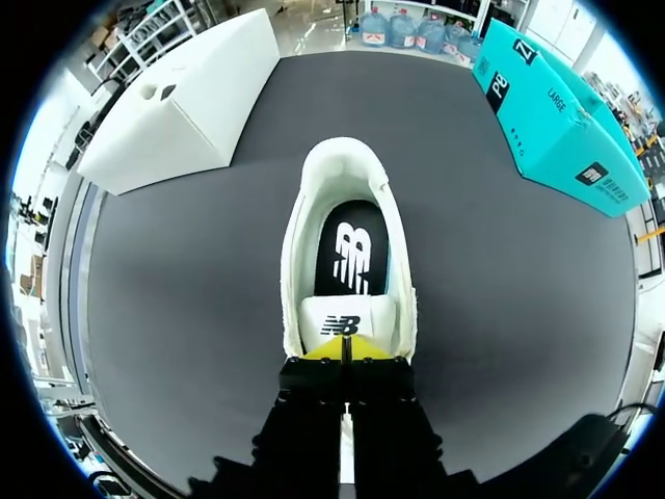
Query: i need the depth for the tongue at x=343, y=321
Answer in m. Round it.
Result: 0.11 metres.
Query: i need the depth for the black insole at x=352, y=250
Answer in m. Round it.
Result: 0.17 metres.
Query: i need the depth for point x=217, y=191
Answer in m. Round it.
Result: 0.24 metres.
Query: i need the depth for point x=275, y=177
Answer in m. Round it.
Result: 0.24 metres.
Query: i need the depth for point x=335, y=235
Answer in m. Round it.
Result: 0.17 metres.
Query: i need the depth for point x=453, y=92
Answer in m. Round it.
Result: 0.26 metres.
